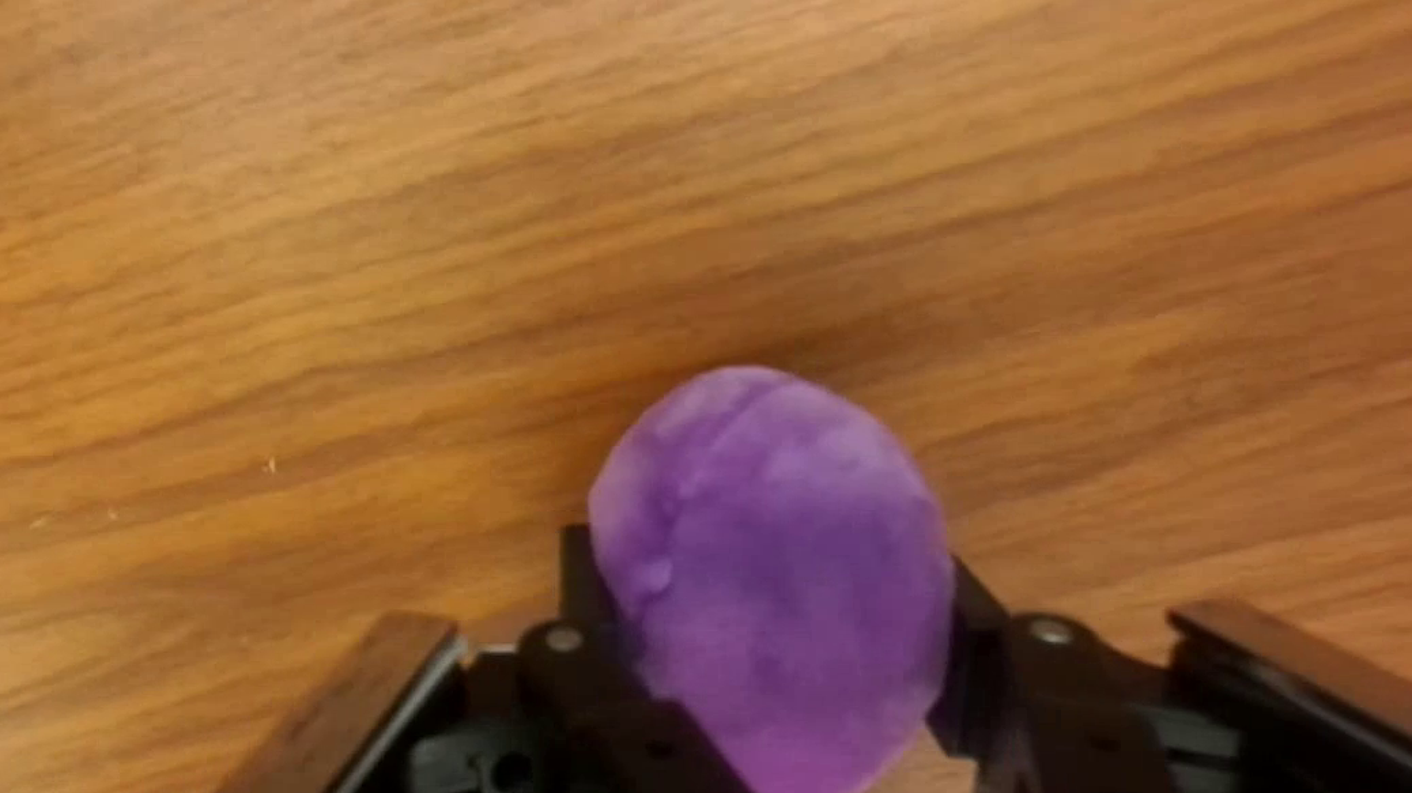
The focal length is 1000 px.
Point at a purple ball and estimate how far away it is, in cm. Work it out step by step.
Pixel: (767, 524)
Edge pixels: (634, 426), (925, 713)
Size in the image = √((925 - 634)² + (713 - 426)²) = 409 px
Physical size ≈ 6.0 cm
Distance = focal length × physical size / size in the image = 1000 × 6.0 / 409 = 14.7 cm
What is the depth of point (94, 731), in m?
0.220
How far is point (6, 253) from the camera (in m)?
0.191
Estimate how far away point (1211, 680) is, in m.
0.116
